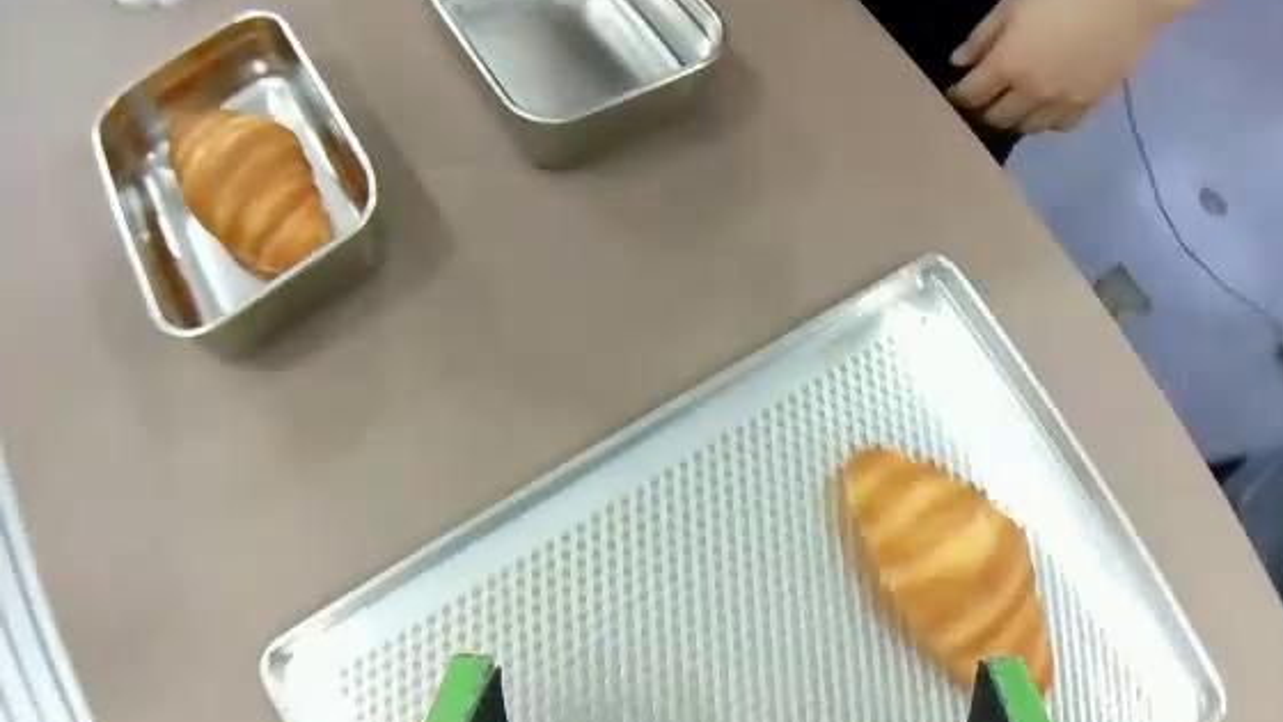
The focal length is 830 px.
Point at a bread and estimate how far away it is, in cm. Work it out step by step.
Pixel: (949, 558)
Endpoints: (884, 596), (1024, 544)
Apparent size = sqrt((1024 - 884)^2 + (596 - 544)^2) = 149 px
Actual size: about 6.9 cm
Depth = focal length * actual size / apparent size = 830 * 6.9 / 149 = 38.4 cm
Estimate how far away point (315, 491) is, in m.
0.36
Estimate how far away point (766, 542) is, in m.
0.39
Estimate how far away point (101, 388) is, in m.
0.35
